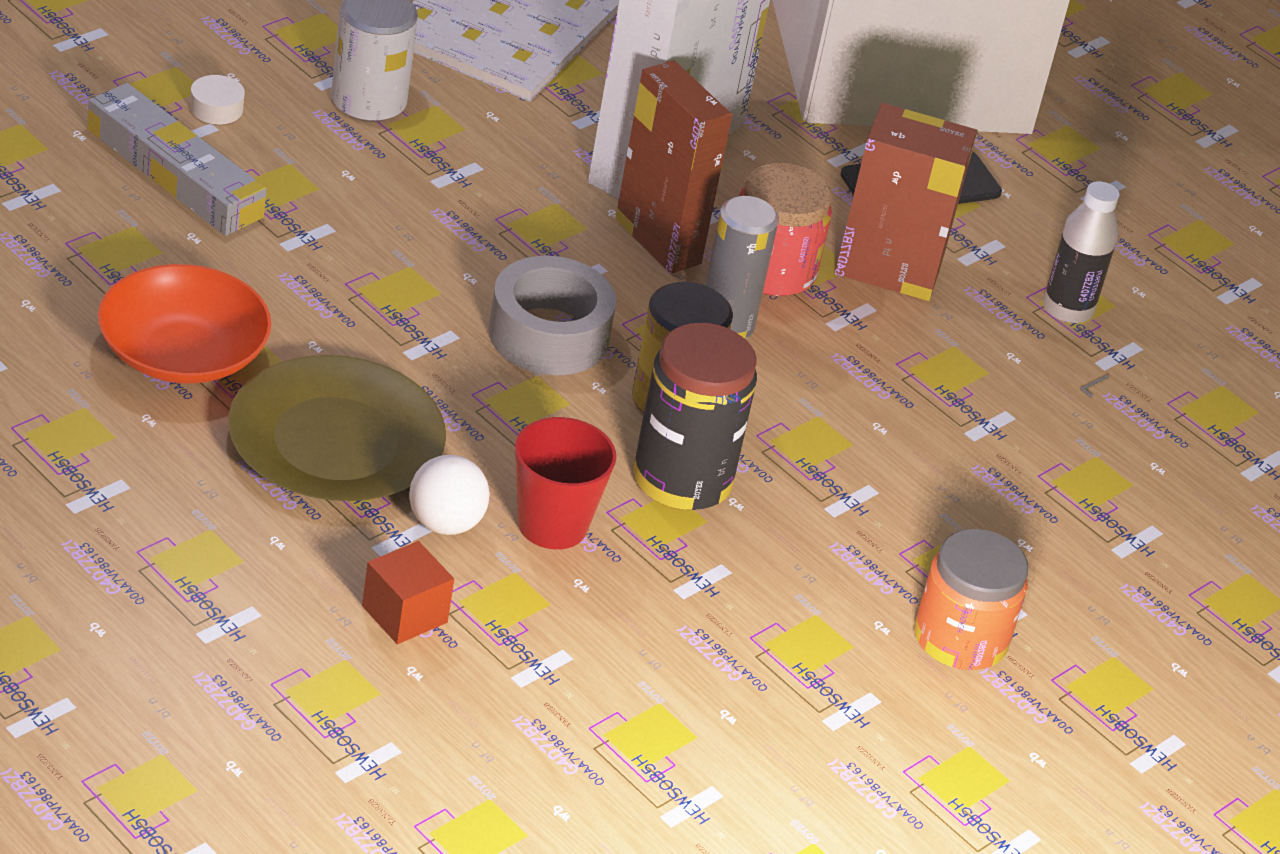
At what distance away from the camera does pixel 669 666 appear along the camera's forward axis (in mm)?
2665

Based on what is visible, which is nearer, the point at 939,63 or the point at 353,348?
the point at 353,348

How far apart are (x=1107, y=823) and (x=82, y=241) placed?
1.062m

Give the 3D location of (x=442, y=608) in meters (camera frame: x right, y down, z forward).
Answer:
(-0.160, 0.147, 2.647)

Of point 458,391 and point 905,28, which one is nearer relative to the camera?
point 458,391

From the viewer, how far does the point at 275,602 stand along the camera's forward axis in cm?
265.3

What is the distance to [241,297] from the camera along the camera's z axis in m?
2.891

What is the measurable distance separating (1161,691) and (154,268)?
95.0 centimetres

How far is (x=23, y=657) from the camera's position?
8.423 feet

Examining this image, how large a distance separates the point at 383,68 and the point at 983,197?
1.966 ft

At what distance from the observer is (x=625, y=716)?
2616mm

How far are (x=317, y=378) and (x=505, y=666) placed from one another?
14.18 inches

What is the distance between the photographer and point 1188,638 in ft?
9.126

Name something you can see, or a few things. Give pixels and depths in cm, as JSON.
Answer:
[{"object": "jar", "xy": [695, 416], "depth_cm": 273.1}]

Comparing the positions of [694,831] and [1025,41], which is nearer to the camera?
[694,831]

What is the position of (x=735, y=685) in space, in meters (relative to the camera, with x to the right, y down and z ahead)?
(0.078, 0.210, 2.660)

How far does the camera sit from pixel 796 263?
3018mm

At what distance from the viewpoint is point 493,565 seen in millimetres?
2723
